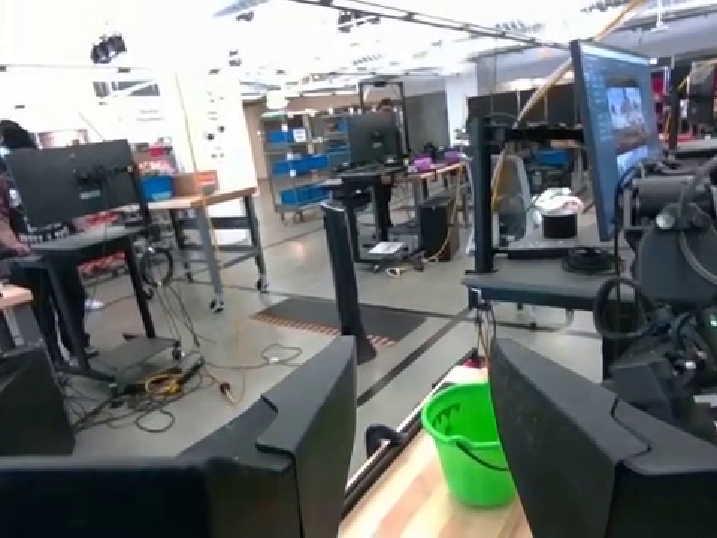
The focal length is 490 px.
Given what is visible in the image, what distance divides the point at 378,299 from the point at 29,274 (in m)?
2.48

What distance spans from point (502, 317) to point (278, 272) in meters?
2.54

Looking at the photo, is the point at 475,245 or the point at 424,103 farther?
the point at 424,103

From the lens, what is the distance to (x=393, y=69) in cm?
553.8

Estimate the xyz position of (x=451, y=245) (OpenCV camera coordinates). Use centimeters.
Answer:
(96.9, -23.7, 496.6)

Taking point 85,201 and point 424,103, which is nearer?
point 85,201

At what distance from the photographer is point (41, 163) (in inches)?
112.09

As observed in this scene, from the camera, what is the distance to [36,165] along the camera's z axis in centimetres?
282.7

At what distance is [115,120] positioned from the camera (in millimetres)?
5250

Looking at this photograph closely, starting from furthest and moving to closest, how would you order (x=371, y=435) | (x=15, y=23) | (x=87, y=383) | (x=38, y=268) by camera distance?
(x=15, y=23), (x=87, y=383), (x=38, y=268), (x=371, y=435)

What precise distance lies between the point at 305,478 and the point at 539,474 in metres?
0.04

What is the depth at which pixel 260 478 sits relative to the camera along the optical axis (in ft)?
0.15

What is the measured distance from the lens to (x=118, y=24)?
16.709ft

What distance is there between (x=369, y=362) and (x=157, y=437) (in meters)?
1.28

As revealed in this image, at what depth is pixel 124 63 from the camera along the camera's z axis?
5182 mm

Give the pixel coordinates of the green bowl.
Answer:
(474, 443)

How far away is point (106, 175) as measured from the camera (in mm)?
3119

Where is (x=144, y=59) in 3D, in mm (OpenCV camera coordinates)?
(-2247, -2206, 5181)
